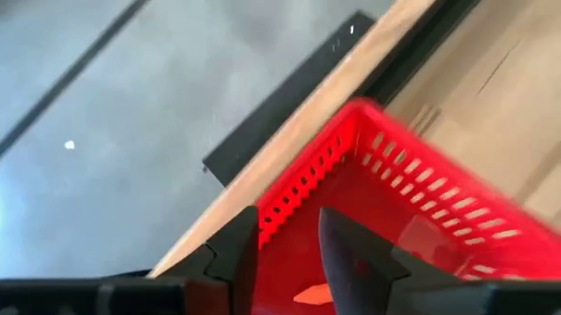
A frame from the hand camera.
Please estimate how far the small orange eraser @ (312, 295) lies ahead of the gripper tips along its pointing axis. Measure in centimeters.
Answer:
4.6 cm
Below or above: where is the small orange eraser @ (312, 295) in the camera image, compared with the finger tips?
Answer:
below
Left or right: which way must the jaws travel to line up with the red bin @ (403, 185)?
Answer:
right
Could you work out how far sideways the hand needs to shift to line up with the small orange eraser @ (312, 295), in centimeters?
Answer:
1.8 cm right
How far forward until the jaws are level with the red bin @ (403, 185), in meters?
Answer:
0.059 m
